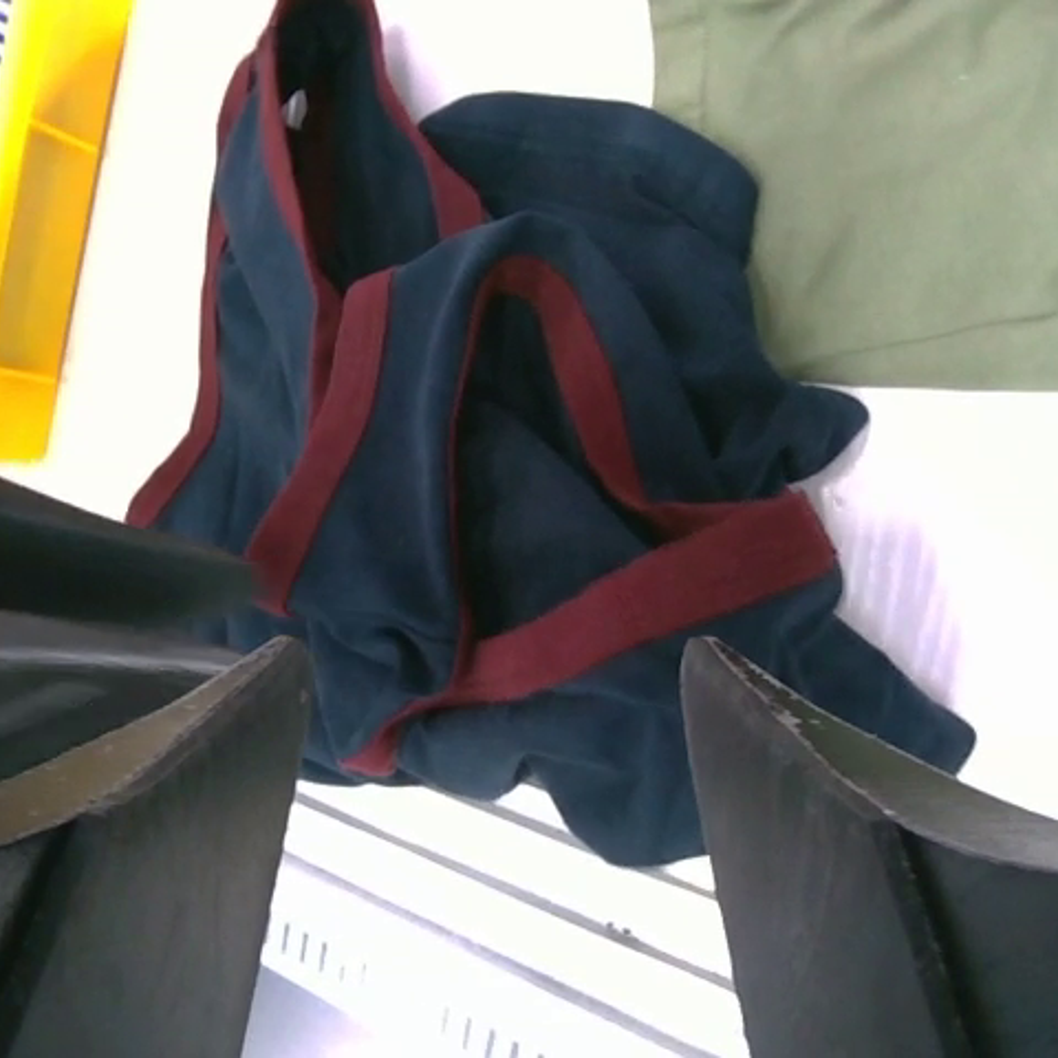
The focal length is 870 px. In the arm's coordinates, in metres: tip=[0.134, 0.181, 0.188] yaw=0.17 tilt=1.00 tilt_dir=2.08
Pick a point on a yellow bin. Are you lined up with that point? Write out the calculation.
Yellow bin: pixel (62, 56)
Spot straight below the gripper: (614, 634)
Gap right in the picture ~ -0.322 m
Gap up in the picture ~ 0.273 m
Picture right, in the arm's axes = (cos(yaw), sin(yaw)) = (cos(0.17), sin(0.17)) = (0.986, 0.169)
Picture up, in the arm's axes = (-sin(yaw), cos(yaw)) = (-0.169, 0.986)
Move = gap right * picture right + gap up * picture up = -0.322 * (0.986, 0.169) + 0.273 * (-0.169, 0.986) = (-0.364, 0.215) m
New position = tip + move = (0.134, 0.181) + (-0.364, 0.215) = (-0.230, 0.396) m
Length of the move = sqrt((-0.364)**2 + 0.215**2) = 0.423 m
Lined up (within 0.02 m)? 0.423 >= 0.02, so no
